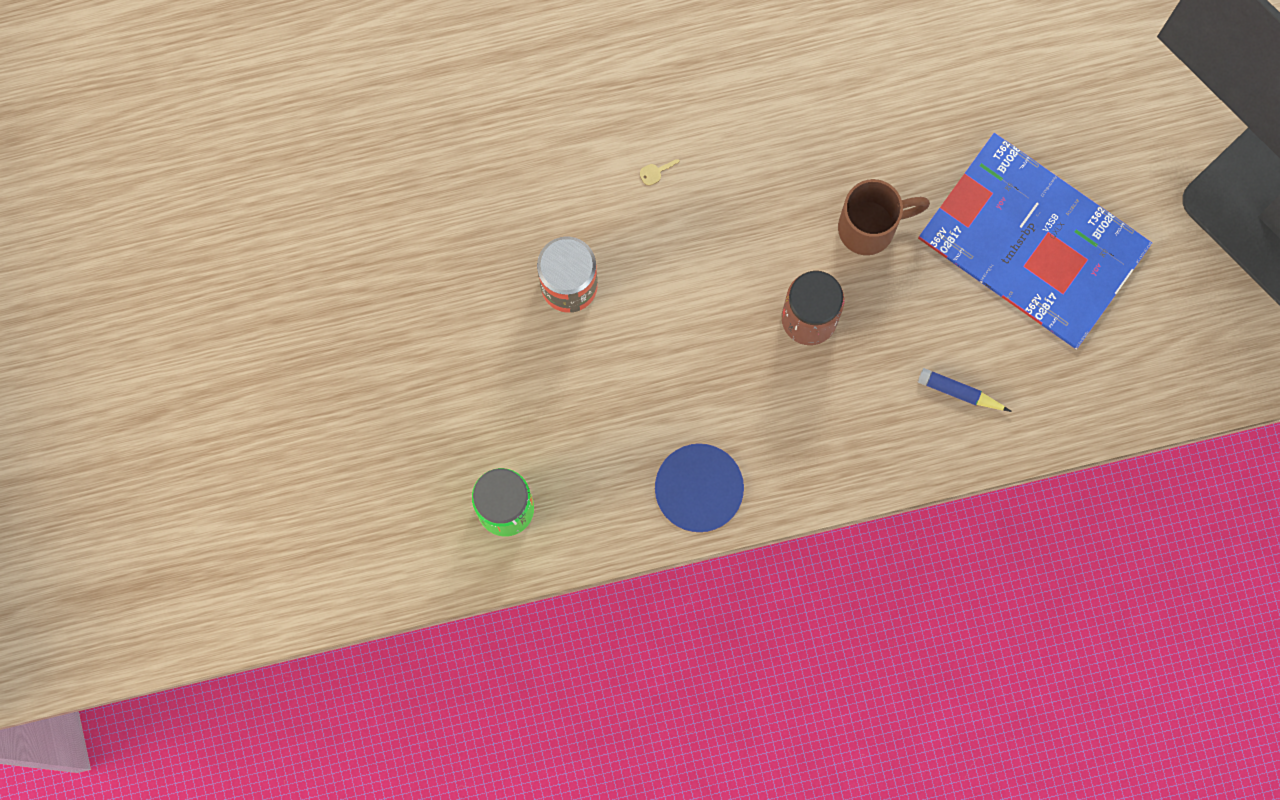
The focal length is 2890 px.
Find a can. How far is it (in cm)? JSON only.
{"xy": [567, 274], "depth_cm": 323.0}
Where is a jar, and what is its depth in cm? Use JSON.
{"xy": [503, 502], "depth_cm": 318.3}
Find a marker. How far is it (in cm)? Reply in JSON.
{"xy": [958, 390], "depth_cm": 331.5}
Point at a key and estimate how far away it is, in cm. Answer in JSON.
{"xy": [654, 172], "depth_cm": 336.9}
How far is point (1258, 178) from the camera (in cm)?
336.1
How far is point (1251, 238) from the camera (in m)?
3.35
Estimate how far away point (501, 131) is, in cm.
338.0
